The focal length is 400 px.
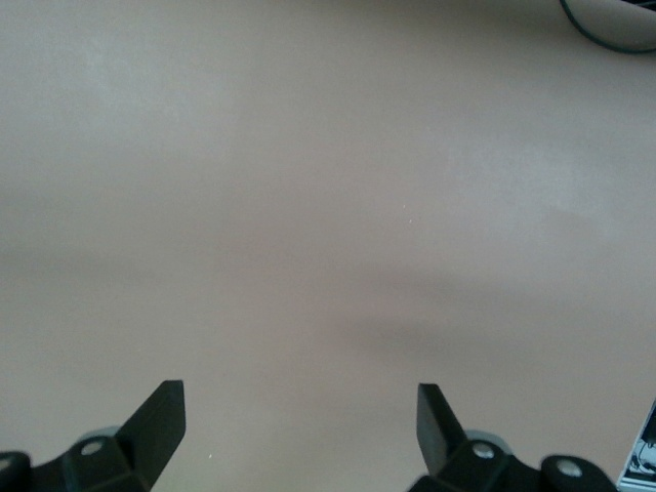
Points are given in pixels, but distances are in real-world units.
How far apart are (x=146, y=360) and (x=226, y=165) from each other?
12.17 inches

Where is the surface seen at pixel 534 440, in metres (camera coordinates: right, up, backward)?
(0.337, -0.319, -0.650)

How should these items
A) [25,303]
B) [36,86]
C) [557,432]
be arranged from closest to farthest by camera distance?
[36,86]
[25,303]
[557,432]

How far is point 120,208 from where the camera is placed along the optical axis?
1.757 ft

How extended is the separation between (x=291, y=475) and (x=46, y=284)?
0.47 metres

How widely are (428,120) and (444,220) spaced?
141 mm

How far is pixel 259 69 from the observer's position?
513 mm

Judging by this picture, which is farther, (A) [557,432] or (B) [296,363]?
(A) [557,432]

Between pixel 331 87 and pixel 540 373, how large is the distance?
0.54 meters

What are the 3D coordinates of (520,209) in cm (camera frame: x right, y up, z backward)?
(27.5, 5.5, -57.4)

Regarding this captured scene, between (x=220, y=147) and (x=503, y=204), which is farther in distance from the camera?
(x=503, y=204)

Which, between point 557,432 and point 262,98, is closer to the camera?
point 262,98

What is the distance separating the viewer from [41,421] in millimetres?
588

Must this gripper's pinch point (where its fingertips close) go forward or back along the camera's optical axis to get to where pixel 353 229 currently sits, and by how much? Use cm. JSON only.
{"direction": "forward", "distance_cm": 39.9}

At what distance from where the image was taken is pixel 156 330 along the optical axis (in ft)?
1.88

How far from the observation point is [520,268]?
591 mm

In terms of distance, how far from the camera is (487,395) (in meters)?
0.63

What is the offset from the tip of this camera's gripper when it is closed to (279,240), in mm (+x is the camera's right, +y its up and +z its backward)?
(-61, 70, -395)

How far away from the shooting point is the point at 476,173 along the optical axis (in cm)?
55.9

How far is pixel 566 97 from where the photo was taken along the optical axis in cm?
54.6

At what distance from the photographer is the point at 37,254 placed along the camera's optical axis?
0.54 m

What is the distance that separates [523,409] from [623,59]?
537mm

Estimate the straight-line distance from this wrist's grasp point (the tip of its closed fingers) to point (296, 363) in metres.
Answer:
0.45

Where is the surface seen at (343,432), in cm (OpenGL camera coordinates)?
(2.1, -29.2, -62.4)

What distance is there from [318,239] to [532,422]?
0.47 meters

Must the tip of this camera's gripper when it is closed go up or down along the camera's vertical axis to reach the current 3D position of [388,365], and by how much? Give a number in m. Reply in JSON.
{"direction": "down", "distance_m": 0.121}

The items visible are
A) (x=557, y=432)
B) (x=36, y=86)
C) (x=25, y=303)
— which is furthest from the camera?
(x=557, y=432)
